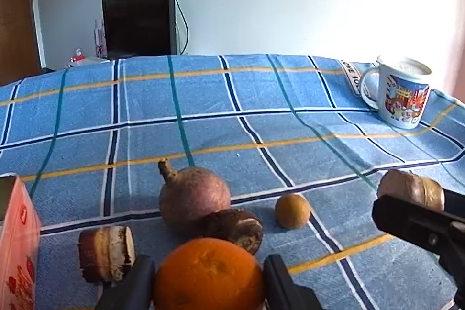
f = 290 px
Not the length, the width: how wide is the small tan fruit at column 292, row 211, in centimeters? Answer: Approximately 2.8 centimeters.
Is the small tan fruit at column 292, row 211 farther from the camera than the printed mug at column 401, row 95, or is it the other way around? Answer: Probably the printed mug.
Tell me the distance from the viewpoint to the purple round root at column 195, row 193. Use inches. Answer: Estimated at 7.2 inches.
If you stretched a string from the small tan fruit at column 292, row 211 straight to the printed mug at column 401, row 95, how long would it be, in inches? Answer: Estimated: 12.0 inches.
